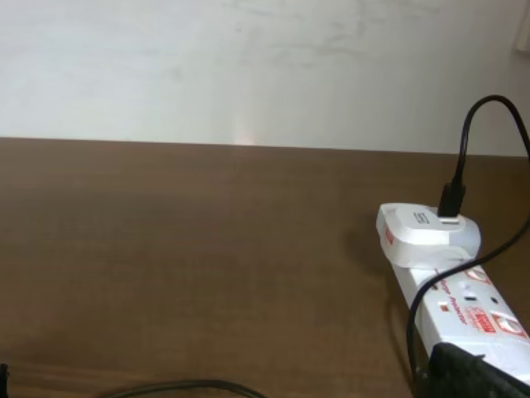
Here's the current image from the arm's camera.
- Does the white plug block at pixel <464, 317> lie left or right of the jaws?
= right
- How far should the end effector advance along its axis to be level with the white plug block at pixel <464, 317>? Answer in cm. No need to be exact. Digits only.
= 17
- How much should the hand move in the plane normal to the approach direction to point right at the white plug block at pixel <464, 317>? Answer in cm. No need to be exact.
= right 17 / down 13
